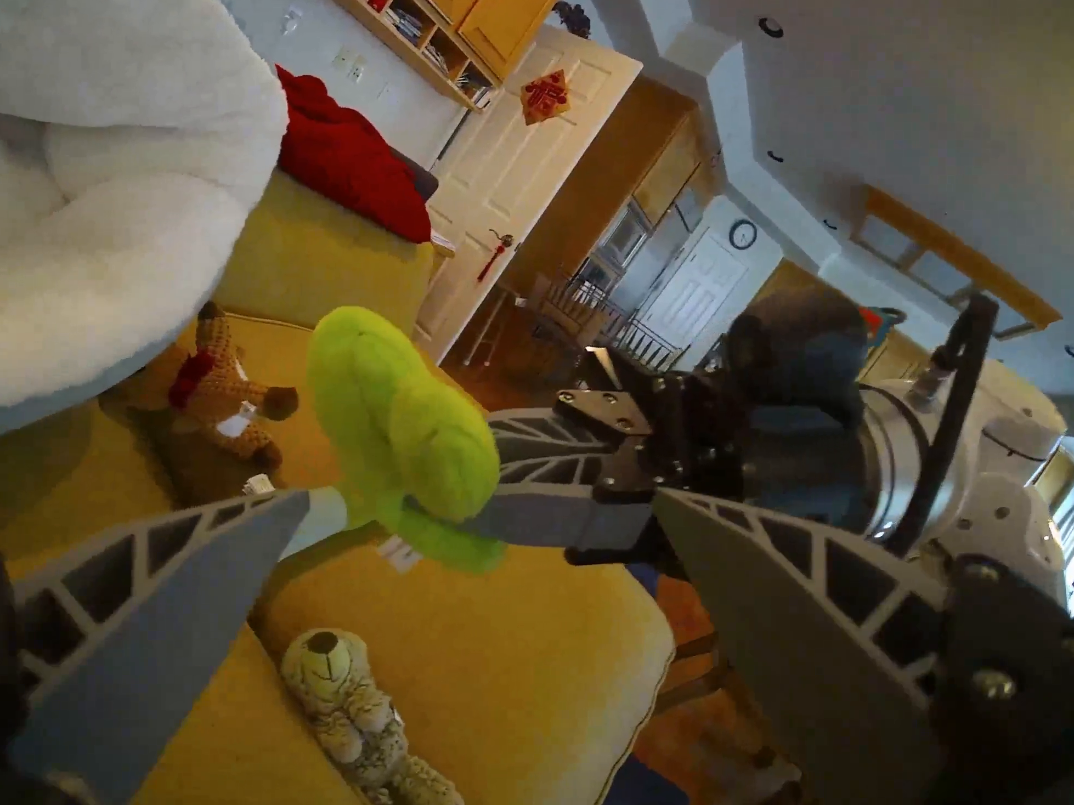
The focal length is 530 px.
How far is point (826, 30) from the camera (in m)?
2.297
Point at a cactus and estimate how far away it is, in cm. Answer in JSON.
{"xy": [401, 429], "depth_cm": 14.1}
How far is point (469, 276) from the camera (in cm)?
288.7
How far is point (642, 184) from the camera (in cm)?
372.3
